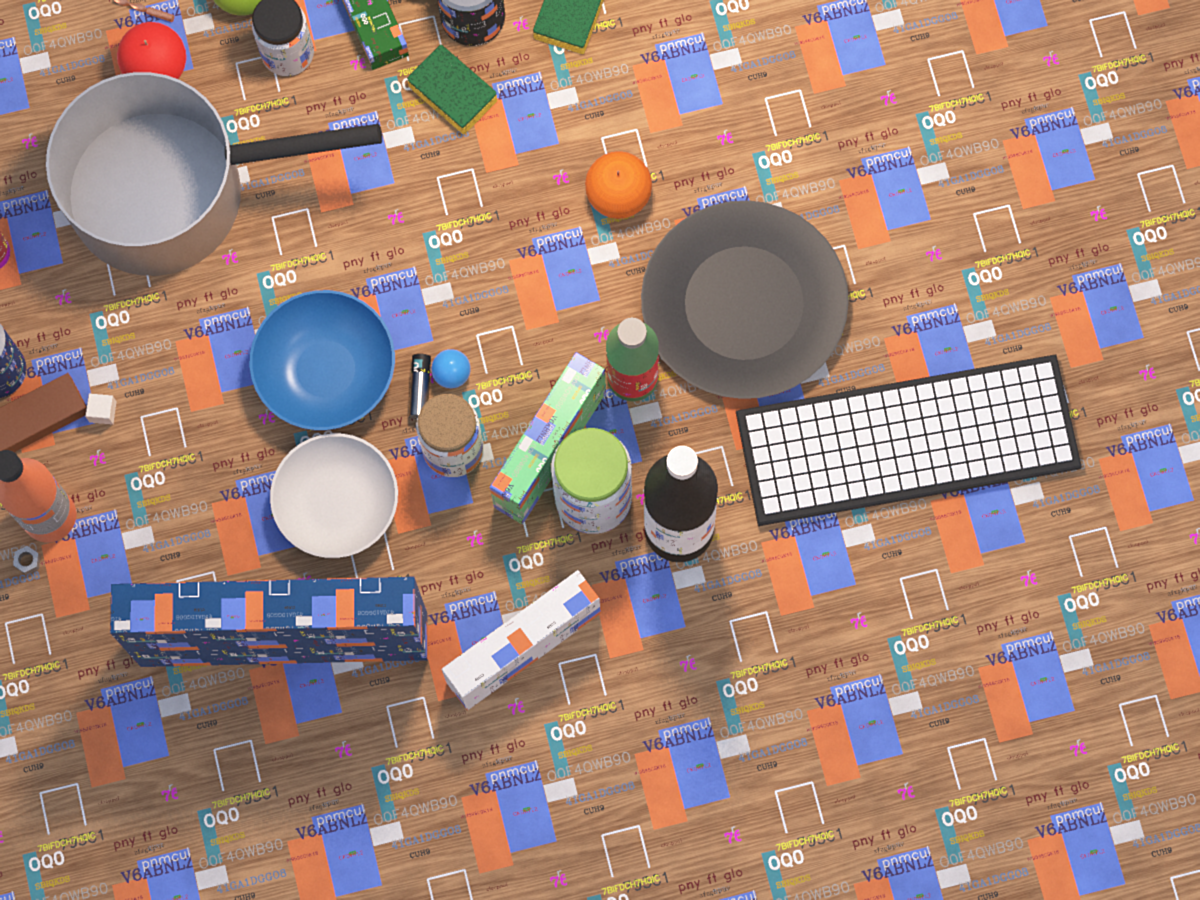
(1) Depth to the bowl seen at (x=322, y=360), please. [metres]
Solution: Roughly 3.33 metres
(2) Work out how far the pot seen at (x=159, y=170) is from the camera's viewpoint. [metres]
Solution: Roughly 3.39 metres
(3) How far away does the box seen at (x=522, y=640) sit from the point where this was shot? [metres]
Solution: Roughly 3.16 metres
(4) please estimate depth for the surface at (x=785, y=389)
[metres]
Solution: Roughly 3.29 metres
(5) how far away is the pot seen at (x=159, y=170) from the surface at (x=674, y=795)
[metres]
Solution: Roughly 0.91 metres
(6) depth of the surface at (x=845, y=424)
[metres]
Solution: Roughly 3.29 metres
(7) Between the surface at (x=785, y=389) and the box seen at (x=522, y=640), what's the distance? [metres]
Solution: Roughly 0.41 metres
